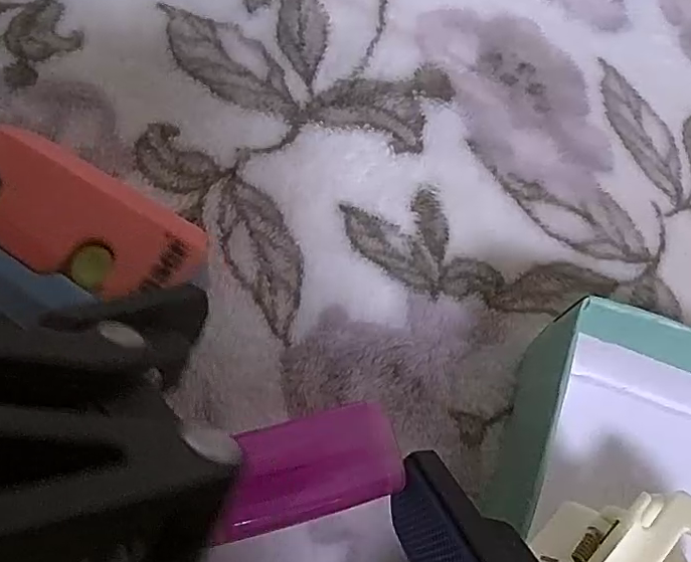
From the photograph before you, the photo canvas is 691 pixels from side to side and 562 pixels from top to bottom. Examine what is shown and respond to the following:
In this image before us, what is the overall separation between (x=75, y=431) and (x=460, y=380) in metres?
0.106

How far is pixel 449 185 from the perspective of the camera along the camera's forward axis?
0.171 m

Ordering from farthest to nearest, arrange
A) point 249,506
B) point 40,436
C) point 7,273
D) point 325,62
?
1. point 325,62
2. point 7,273
3. point 249,506
4. point 40,436

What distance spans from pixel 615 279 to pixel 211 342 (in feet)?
0.372

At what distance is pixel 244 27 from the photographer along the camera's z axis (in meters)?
0.185

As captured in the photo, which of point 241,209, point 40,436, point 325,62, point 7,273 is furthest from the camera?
point 325,62

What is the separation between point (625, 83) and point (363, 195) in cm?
11.3

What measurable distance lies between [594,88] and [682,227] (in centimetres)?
5.4

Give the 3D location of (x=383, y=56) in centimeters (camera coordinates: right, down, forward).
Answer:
(1.4, -6.9, 18.4)

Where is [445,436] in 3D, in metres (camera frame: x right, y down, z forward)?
(0.025, 0.036, 0.144)

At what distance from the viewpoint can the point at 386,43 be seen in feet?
0.612

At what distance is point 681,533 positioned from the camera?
0.115m

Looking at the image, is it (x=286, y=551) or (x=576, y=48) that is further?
(x=576, y=48)

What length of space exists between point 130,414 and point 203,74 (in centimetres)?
13.1

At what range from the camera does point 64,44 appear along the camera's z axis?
0.577ft

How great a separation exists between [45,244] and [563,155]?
0.488 feet

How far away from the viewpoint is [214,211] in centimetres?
15.9

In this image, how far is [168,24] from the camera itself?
7.20 inches

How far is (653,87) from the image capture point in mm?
201

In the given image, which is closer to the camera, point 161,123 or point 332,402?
point 332,402

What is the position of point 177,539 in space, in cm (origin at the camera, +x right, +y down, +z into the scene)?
(-1.8, 3.1, 6.6)

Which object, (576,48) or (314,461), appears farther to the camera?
(576,48)

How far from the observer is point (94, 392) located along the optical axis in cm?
7.4
